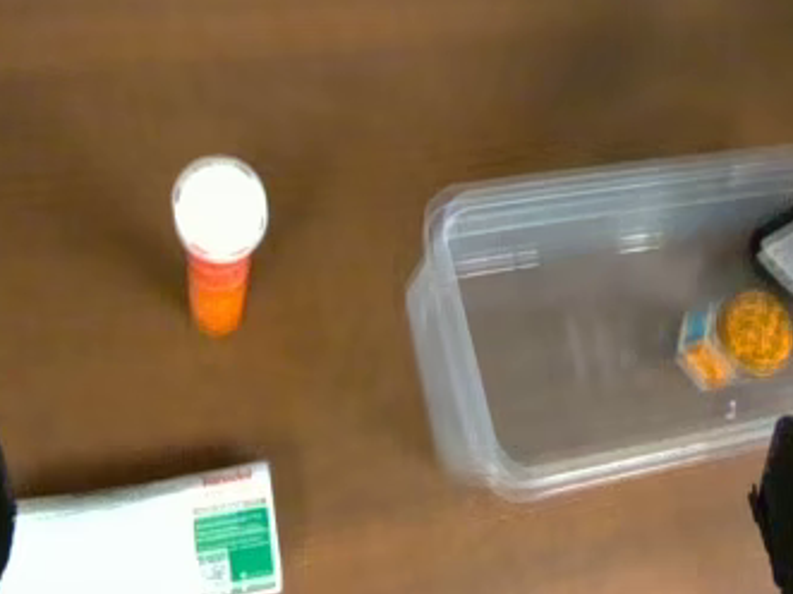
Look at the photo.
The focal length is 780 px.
the box at (142, 535) alignment move from the gripper axis (millimetres) ... left: 108, then down: 210
the container at (583, 403) left-right relation to gripper ... right
the tube at (219, 235) depth from viewpoint (millimetres) ... 288
the tube at (219, 235) offset left or right of the gripper (millimetres) ... left: 64
